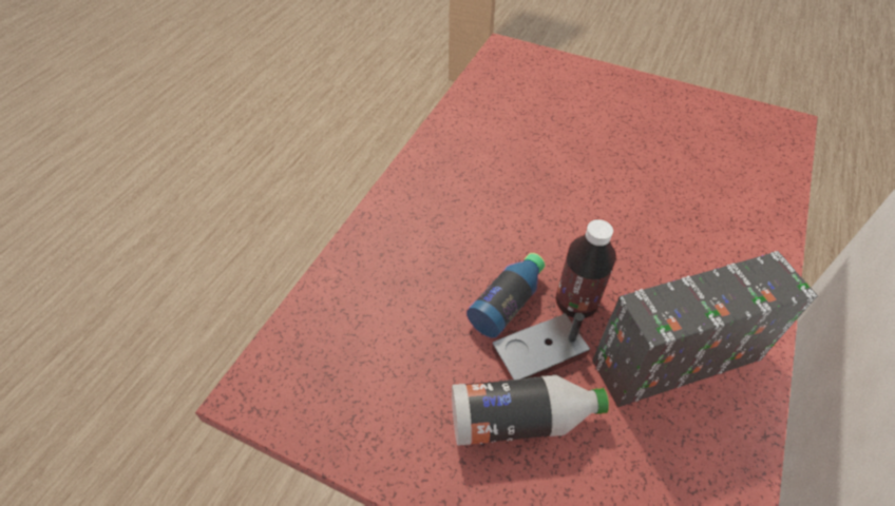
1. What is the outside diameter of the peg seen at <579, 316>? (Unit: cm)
1.2
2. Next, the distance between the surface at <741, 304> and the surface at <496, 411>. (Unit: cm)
29.9
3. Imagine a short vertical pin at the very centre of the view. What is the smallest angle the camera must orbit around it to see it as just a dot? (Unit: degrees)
39
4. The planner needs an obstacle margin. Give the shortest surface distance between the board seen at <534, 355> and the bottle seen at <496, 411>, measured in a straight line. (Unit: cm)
1.2
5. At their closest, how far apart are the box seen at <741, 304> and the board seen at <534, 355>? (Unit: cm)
0.9
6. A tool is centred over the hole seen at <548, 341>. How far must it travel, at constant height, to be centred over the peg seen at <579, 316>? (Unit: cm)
3.3
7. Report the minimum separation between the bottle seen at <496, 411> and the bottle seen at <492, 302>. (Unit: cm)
7.5
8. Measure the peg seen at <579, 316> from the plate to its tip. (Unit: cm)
5.2
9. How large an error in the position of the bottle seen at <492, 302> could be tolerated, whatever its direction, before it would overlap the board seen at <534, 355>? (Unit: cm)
0.5
